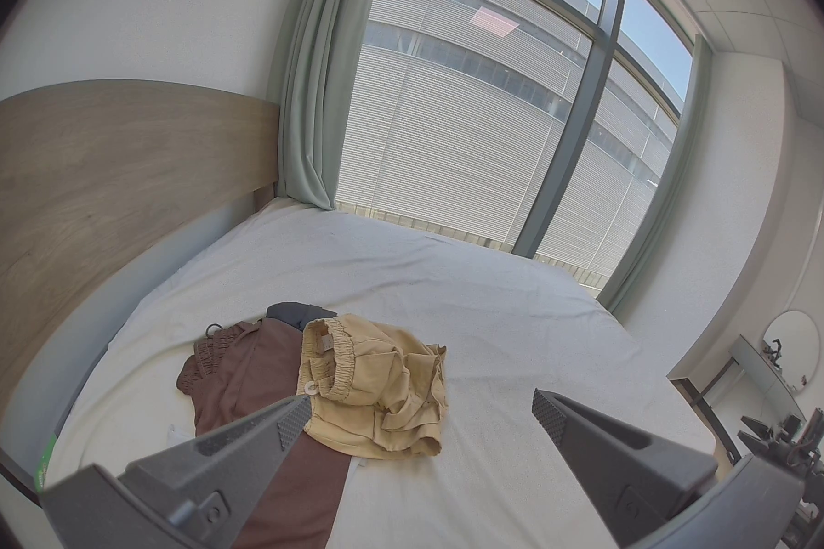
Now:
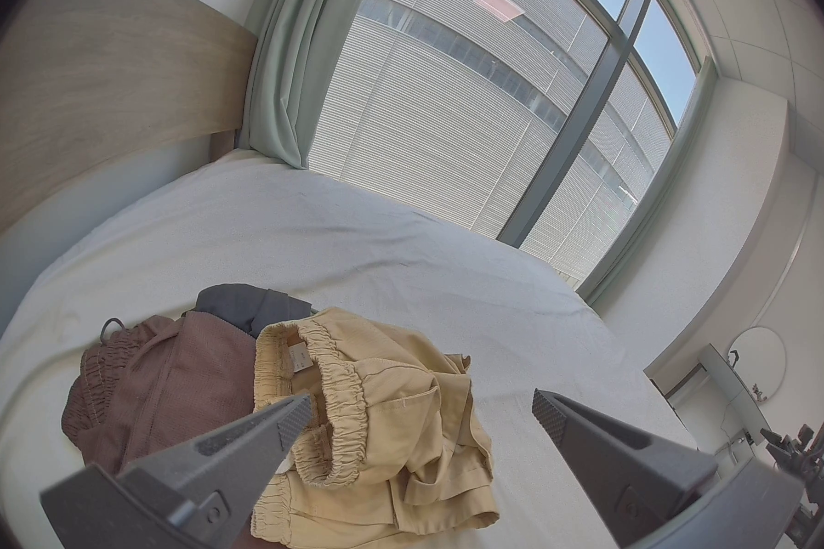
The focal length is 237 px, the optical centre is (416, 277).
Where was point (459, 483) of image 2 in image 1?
[418, 421]
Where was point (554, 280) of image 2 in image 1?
[565, 284]
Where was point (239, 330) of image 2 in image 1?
[293, 327]
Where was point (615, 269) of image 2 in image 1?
[635, 269]
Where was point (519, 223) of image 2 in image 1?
[530, 234]
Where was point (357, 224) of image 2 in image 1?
[375, 254]
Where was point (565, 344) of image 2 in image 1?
[559, 343]
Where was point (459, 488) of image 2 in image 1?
[417, 423]
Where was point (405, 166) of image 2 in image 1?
[418, 197]
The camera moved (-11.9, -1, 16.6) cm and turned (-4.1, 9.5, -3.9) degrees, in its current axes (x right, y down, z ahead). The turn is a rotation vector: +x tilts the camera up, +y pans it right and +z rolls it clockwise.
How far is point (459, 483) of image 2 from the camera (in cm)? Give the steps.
Same point in image 1: (418, 421)
Lens distortion: too large to triangulate
Estimated depth ≈ 20.0 cm
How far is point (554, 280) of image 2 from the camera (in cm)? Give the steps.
Same point in image 1: (565, 284)
Lens distortion: too large to triangulate
Estimated depth ≈ 127.5 cm
